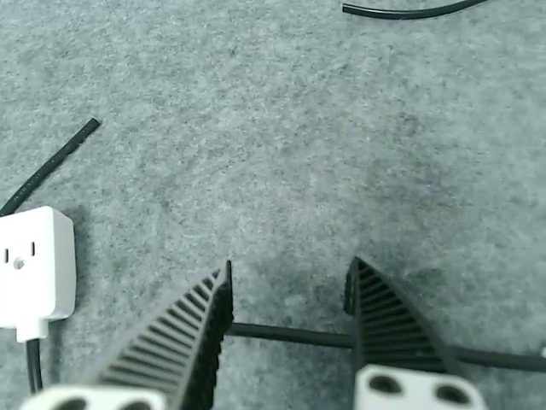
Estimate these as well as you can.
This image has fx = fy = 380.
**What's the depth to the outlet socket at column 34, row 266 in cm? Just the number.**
16.3

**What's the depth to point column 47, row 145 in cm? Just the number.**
21.1

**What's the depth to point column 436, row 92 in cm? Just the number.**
19.9

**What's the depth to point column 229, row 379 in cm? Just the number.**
15.6

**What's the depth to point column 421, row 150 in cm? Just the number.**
18.7

